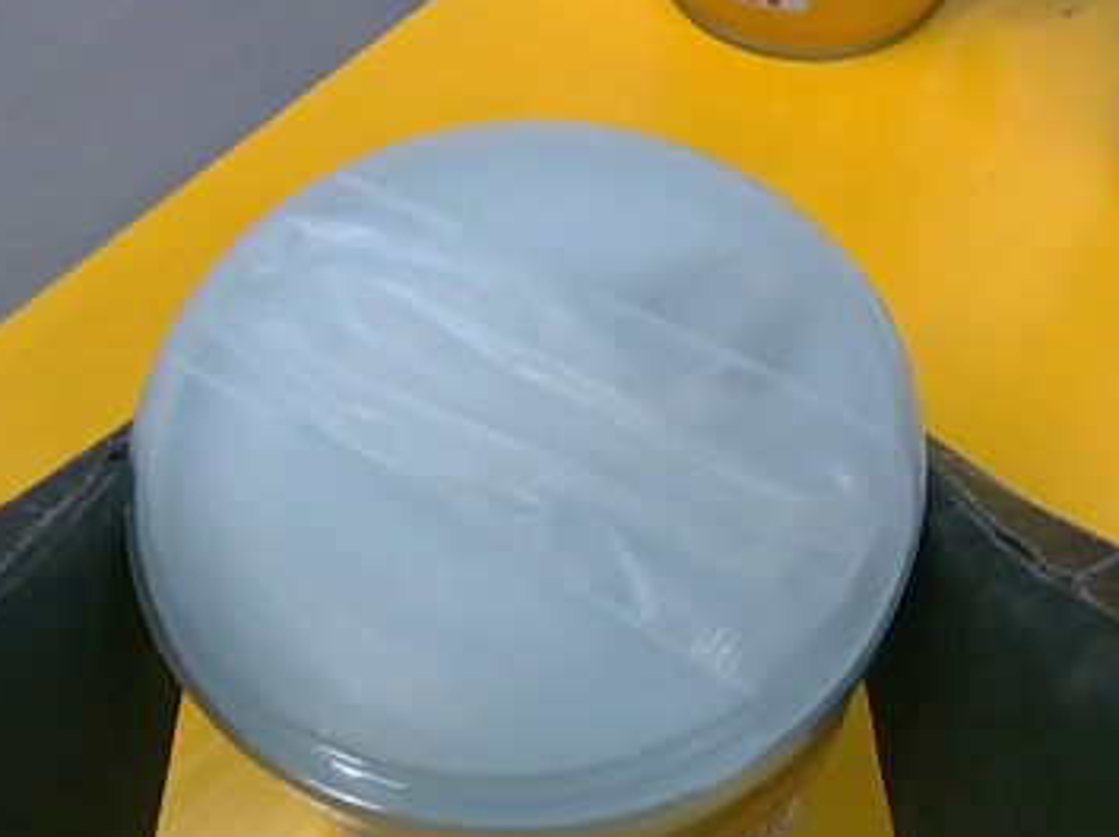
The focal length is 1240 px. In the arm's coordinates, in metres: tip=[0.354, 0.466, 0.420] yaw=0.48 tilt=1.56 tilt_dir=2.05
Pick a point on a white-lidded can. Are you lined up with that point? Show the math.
White-lidded can: at (527, 448)
Where the gripper would land if lowered vertically: (523, 441)
Gap right in the picture ≈ 0.003 m
Gap up in the picture ≈ -0.023 m
Picture right, in the arm's axes = (cos(yaw), sin(yaw)) = (cos(0.48), sin(0.48)) = (0.887, 0.462)
Picture up, in the arm's axes = (-sin(yaw), cos(yaw)) = (-0.462, 0.887)
Move = gap right * picture right + gap up * picture up = 0.003 * (0.887, 0.462) + (-0.023) * (-0.462, 0.887) = (0.013, -0.019) m
Target = tip + move = (0.354, 0.466) + (0.013, -0.019) = (0.367, 0.447) m
Length of the move = sqrt(0.013^2 + (-0.019)^2) = 0.023 m
Lined up (within 0.02 m)? 0.023 >= 0.02, so no
